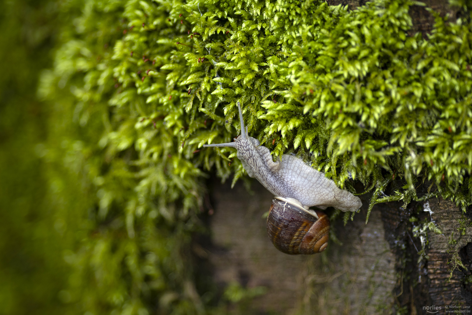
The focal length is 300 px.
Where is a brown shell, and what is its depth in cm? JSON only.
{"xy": [297, 229], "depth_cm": 15.4}
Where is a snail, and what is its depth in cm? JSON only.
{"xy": [292, 195], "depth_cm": 16.2}
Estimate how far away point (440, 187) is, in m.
0.146
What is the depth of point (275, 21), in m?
0.149
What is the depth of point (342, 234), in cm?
18.3
